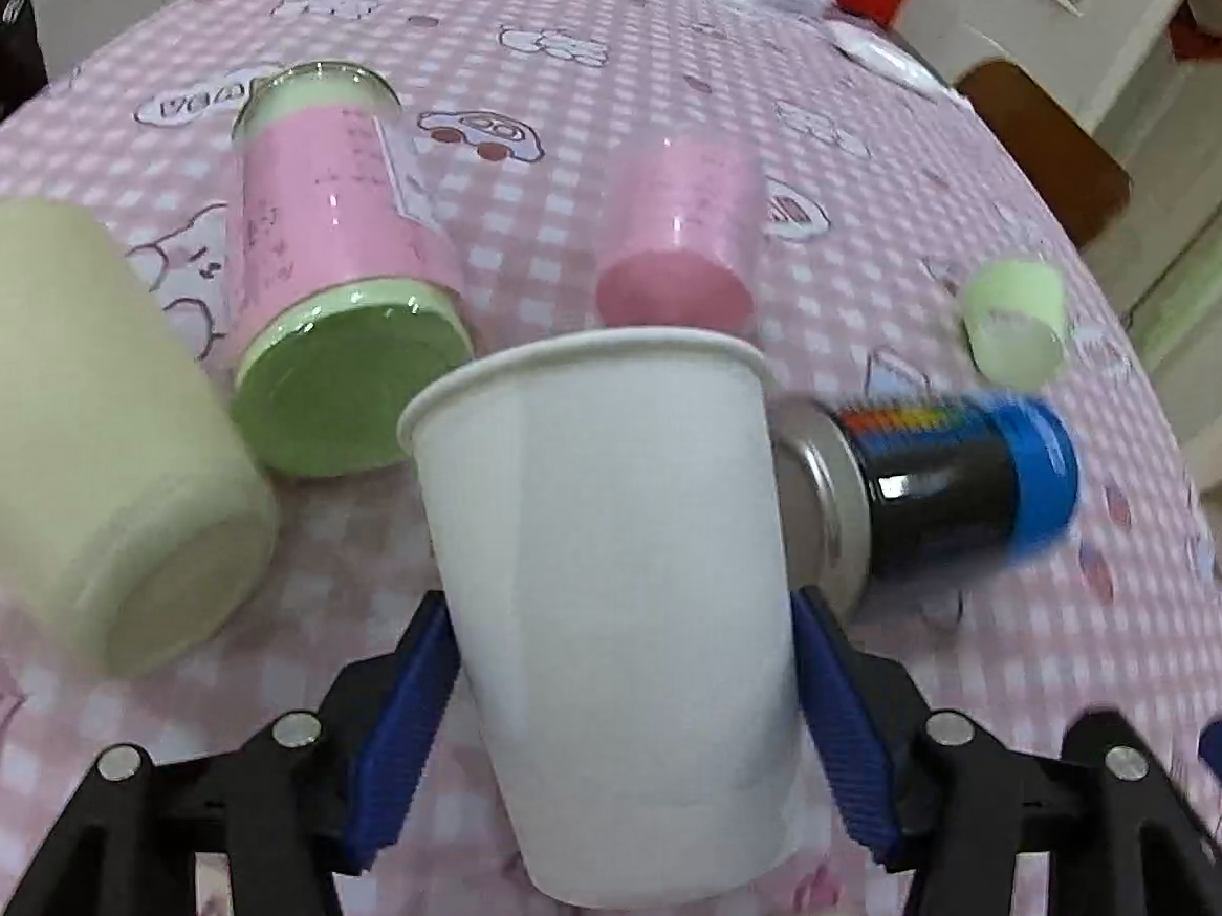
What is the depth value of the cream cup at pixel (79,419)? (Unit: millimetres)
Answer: The depth is 88 mm.
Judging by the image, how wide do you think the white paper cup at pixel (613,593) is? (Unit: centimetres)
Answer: I'd put it at 5.6 cm.
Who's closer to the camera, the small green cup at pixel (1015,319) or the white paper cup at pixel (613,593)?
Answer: The nearer one is the white paper cup.
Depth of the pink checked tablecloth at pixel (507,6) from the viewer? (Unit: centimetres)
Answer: It's roughly 42.2 cm from the lens.
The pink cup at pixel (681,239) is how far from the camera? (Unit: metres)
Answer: About 0.199 m.
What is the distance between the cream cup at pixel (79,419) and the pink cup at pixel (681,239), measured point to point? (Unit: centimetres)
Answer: Around 17.3 cm, point to point.
